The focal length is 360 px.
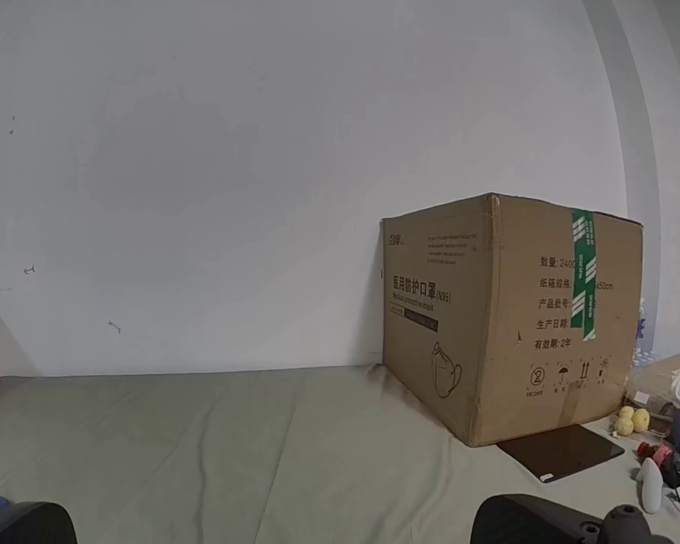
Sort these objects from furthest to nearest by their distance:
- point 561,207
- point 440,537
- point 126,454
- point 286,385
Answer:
1. point 286,385
2. point 561,207
3. point 126,454
4. point 440,537

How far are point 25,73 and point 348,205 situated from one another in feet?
4.379

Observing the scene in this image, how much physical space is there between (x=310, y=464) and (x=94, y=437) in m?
0.476

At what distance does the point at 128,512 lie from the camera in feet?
1.237

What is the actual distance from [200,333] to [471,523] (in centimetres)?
94.5

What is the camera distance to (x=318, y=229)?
3.776 feet

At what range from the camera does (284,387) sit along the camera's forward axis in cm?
95.8

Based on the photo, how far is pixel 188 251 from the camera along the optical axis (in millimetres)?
1057

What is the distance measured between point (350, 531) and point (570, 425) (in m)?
0.613

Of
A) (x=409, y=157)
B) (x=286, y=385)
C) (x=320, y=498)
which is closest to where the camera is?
(x=320, y=498)

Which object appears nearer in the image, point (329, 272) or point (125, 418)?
point (125, 418)

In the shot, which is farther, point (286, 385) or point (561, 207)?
point (286, 385)

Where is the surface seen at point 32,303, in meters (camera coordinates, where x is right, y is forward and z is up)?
(-1.057, 0.919, -0.069)

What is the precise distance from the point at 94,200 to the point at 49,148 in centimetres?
28.6

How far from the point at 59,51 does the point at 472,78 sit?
1.553 metres

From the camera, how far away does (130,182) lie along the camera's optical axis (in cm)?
100.0

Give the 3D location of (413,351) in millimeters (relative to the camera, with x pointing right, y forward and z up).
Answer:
(207, 963, -213)

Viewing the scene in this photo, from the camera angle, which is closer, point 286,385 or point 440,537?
point 440,537

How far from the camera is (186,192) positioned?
1047 mm

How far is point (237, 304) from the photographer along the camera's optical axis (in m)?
1.100

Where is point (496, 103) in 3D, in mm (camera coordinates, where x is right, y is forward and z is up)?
(638, 1274, 683)

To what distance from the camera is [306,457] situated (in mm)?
593

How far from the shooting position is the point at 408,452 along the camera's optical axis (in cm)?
61.9
